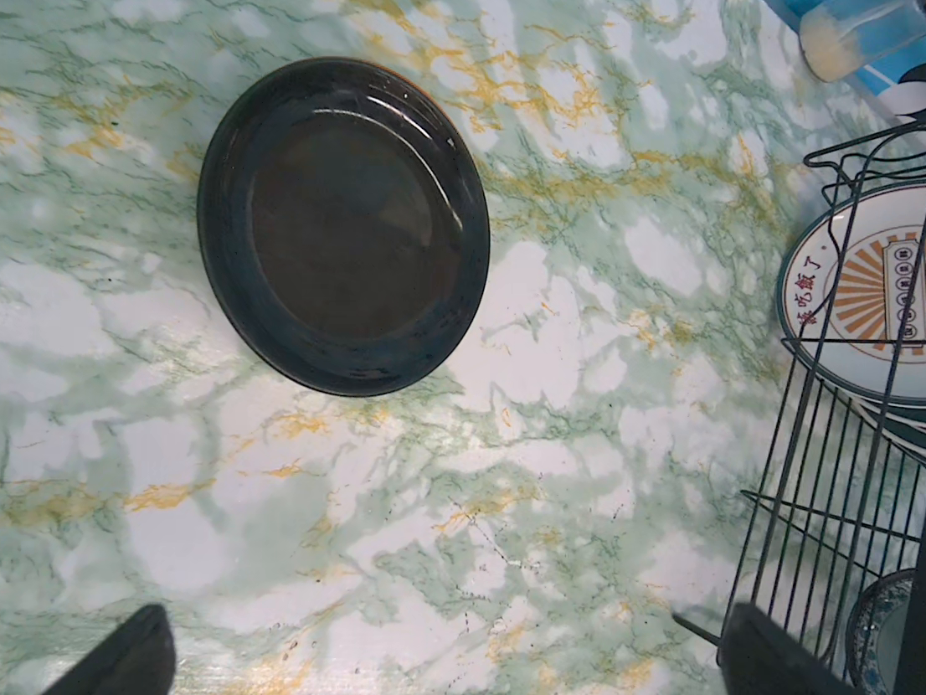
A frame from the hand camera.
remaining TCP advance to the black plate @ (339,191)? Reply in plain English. That'd be 21.6 cm.
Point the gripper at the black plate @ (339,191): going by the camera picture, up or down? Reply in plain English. Up, in the camera frame.
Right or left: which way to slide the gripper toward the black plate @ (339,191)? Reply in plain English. Should be left.
